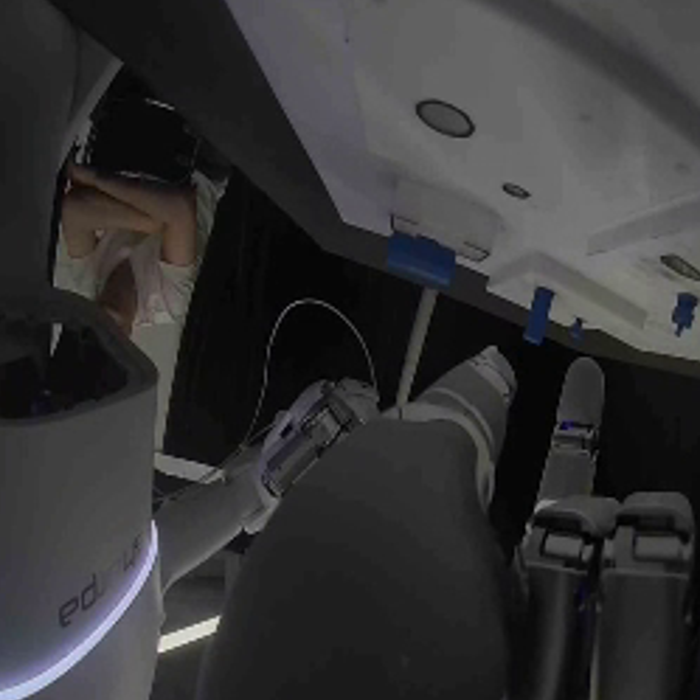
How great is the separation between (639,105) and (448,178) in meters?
0.115

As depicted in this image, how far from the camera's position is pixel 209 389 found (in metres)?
1.483

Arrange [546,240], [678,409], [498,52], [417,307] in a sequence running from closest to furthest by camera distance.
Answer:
1. [498,52]
2. [546,240]
3. [678,409]
4. [417,307]

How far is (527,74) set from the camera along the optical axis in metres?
0.087

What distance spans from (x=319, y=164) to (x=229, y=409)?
4.280ft

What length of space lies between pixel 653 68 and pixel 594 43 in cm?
1.6

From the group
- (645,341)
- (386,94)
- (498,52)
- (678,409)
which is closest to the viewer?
(498,52)

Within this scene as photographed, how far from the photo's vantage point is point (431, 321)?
1.244 m

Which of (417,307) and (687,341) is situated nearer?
(687,341)

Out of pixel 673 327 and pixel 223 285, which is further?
pixel 223 285

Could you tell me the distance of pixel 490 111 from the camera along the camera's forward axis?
111 mm

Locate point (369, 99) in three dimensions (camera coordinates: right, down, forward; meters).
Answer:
(0.003, -0.075, 0.138)

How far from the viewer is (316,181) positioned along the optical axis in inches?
12.67

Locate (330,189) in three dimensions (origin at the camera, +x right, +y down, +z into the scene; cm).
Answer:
(-2.0, -10.2, 30.7)

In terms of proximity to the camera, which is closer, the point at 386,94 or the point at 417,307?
the point at 386,94

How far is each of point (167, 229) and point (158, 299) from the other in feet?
0.517

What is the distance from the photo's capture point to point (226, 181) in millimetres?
1223

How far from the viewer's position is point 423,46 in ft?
0.319

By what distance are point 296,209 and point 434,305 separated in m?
0.848

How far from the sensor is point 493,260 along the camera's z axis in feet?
1.052

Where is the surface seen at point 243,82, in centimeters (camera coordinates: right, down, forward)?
(-6.0, -10.8, 18.5)

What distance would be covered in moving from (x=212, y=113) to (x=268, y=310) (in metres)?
1.179

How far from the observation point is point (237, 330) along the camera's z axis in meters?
1.439
